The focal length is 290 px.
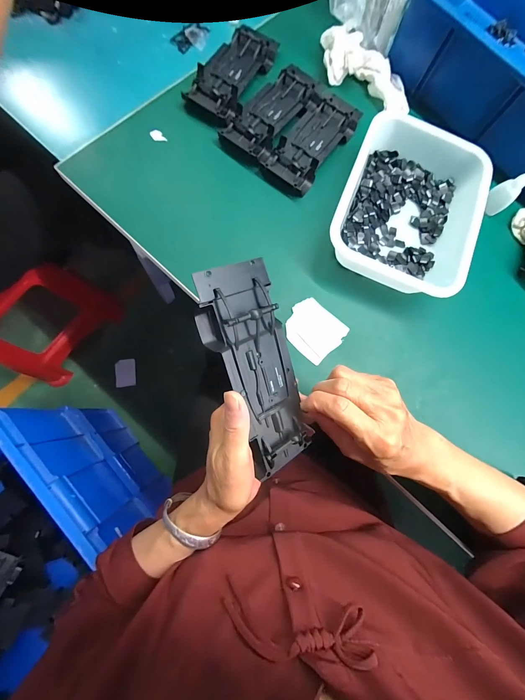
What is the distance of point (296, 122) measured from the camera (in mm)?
439

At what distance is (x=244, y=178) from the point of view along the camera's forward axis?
0.432 metres

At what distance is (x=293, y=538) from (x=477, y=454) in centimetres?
29.6

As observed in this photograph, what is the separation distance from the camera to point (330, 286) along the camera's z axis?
412mm

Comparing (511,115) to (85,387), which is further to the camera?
(85,387)

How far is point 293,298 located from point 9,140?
2.321 feet

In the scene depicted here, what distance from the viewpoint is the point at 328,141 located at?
43.6 centimetres

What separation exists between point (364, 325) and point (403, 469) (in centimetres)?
19.8

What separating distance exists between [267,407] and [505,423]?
381 mm

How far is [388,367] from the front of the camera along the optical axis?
0.396 meters

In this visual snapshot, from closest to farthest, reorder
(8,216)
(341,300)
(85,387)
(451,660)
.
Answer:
1. (451,660)
2. (341,300)
3. (8,216)
4. (85,387)

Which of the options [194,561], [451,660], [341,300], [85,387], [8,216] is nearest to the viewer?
[451,660]

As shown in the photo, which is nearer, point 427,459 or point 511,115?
point 427,459

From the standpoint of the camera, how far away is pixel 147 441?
40.75 inches

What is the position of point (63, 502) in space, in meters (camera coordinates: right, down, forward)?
(-0.339, 0.259, 0.488)

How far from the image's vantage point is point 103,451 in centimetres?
73.0

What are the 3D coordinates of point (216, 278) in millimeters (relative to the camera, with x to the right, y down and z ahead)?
(-38, -59, 236)

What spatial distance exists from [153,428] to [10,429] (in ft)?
1.828

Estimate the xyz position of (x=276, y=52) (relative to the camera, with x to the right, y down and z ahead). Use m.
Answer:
(0.023, -0.489, 0.471)

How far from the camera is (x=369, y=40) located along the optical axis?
0.465 metres

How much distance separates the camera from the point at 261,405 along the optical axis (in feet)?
0.862

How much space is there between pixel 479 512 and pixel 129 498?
2.330 ft
